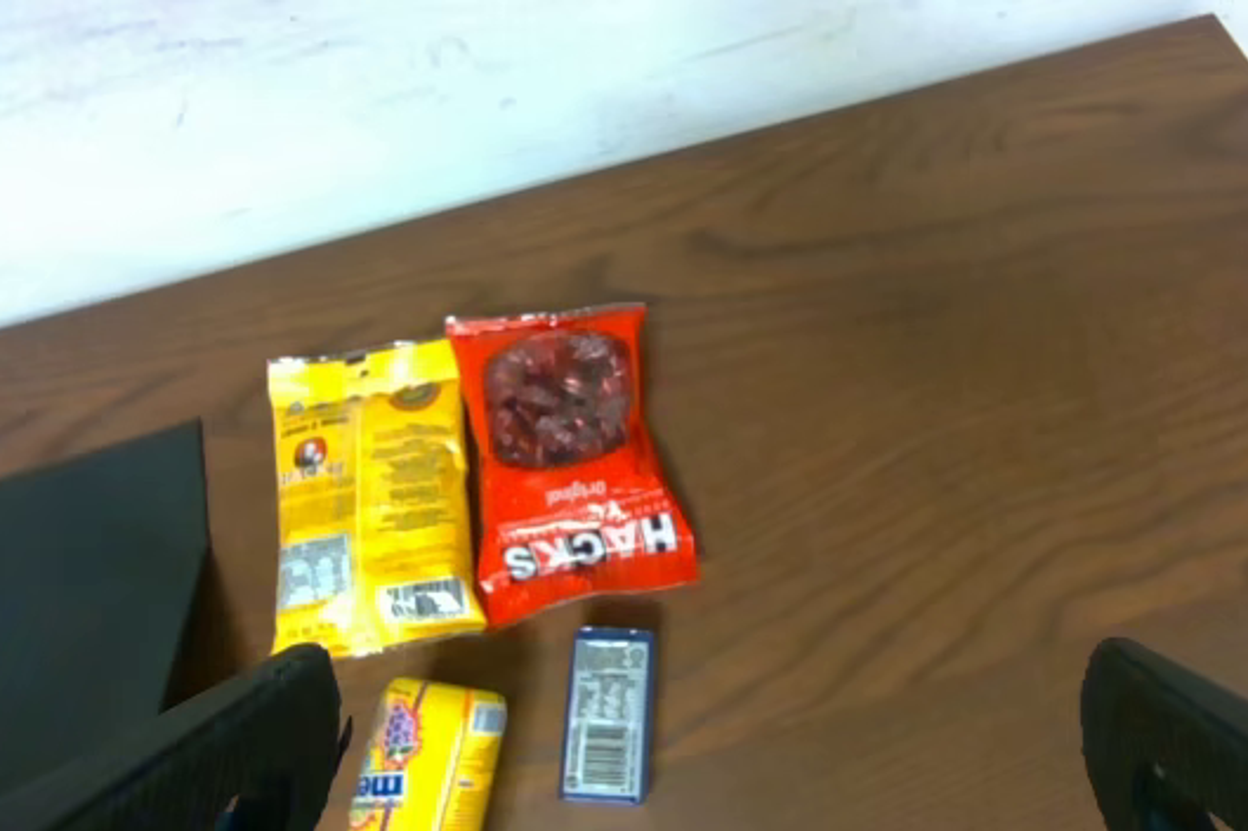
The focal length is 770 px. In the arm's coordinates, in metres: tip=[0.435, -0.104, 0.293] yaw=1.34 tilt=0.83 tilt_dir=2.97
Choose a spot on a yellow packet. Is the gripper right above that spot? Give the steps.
Yellow packet: pixel (371, 459)
Where the gripper would land: (738, 736)
Error right in the picture ≈ -0.190 m
Error up in the picture ≈ 0.132 m
Picture right, in the arm's axes = (cos(yaw), sin(yaw)) = (cos(1.34), sin(1.34)) = (0.229, 0.973)
Picture up, in the arm's axes = (-sin(yaw), cos(yaw)) = (-0.973, 0.229)
Move = error right × picture right + error up × picture up = -0.190 × (0.229, 0.973) + 0.132 × (-0.973, 0.229) = (-0.172, -0.155) m
Goal = tip + move = (0.435, -0.104) + (-0.172, -0.155) = (0.263, -0.259) m
Distance to move = √((-0.172)² + (-0.155)²) = 0.232 m
Lined up (within 0.02 m)? 0.232 ≥ 0.02, so no
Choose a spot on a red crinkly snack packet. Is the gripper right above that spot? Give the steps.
Red crinkly snack packet: pixel (588, 529)
Where the gripper would land: (738, 736)
Error right in the picture ≈ -0.074 m
Error up in the picture ≈ 0.096 m
Picture right, in the arm's axes = (cos(yaw), sin(yaw)) = (cos(1.34), sin(1.34)) = (0.229, 0.973)
Picture up, in the arm's axes = (-sin(yaw), cos(yaw)) = (-0.973, 0.229)
Move = error right × picture right + error up × picture up = -0.074 × (0.229, 0.973) + 0.096 × (-0.973, 0.229) = (-0.110, -0.050) m
Goal = tip + move = (0.435, -0.104) + (-0.110, -0.050) = (0.325, -0.154) m
Distance to move = √((-0.110)² + (-0.050)²) = 0.121 m
Lined up (within 0.02 m)? 0.121 ≥ 0.02, so no
